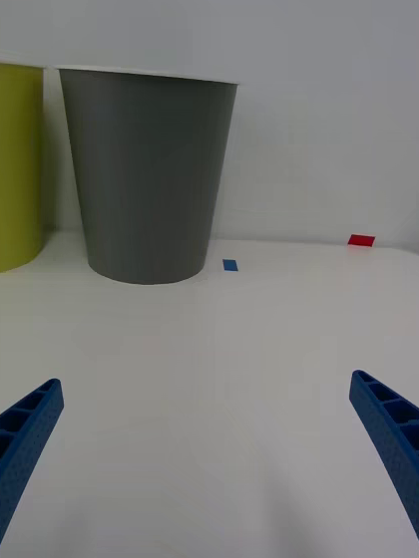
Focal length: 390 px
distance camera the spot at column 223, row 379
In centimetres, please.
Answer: 33.0 cm or so.
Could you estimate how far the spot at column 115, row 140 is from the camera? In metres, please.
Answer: That's 0.384 m.
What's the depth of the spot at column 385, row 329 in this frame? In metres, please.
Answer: About 0.427 m.
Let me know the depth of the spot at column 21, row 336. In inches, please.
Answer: It's roughly 14.0 in from the lens.
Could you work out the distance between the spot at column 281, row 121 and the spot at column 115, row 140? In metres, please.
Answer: Roughly 0.286 m in a straight line.
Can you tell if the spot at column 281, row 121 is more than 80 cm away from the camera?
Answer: Nope.
